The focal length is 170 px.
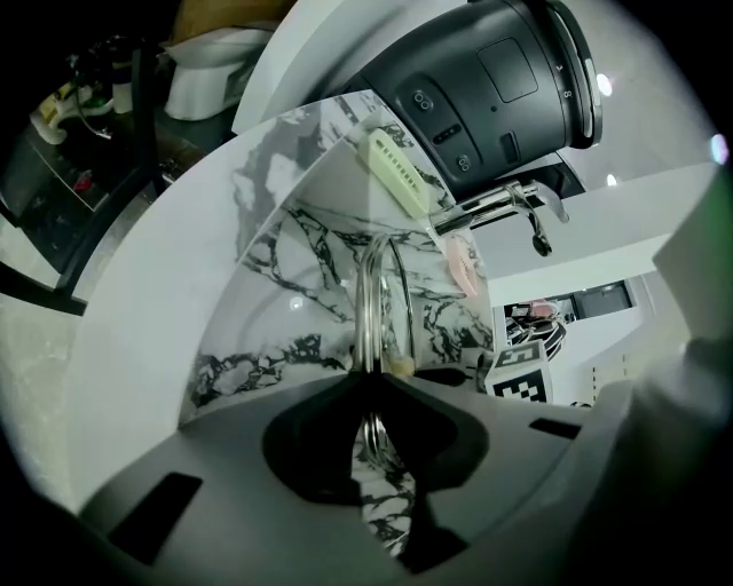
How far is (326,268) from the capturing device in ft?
0.86

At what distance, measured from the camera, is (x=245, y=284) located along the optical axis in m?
0.17

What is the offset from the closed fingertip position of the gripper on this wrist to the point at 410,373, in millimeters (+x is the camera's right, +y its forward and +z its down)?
(59, 134, 72)

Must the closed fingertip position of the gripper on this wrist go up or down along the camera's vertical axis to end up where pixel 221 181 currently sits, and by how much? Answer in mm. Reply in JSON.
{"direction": "up", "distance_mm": 86}

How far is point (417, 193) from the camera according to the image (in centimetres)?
23.6

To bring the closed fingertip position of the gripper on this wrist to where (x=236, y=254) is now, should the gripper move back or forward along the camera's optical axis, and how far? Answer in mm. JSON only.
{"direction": "back", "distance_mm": 71}

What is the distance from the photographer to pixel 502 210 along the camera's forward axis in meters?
0.20

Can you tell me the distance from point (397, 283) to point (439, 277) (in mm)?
94

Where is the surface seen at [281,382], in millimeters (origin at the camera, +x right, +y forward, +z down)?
(-100, 176, 107)

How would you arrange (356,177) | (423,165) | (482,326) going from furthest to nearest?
(482,326), (423,165), (356,177)

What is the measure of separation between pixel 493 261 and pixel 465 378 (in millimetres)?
438

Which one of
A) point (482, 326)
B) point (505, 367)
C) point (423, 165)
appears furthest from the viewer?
point (482, 326)

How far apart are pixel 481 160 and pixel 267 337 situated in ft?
2.33

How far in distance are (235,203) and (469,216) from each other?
291 millimetres

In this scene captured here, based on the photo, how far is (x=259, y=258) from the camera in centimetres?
19.2

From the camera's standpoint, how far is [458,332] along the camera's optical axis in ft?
1.19

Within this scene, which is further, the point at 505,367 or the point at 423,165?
the point at 423,165

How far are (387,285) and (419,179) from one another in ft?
0.69

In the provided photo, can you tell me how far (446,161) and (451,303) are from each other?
44.8 cm

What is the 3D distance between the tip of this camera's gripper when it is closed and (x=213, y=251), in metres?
0.11

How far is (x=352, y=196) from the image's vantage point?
0.22m

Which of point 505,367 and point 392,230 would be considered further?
point 392,230

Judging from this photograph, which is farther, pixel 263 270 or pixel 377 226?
pixel 377 226

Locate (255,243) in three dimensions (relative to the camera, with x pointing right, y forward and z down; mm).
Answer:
(-139, 191, -61)

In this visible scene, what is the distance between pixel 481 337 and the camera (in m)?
0.32

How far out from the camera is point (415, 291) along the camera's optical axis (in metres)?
0.41

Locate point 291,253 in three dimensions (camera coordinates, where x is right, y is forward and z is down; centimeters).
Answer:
(-10.4, 22.5, -5.3)
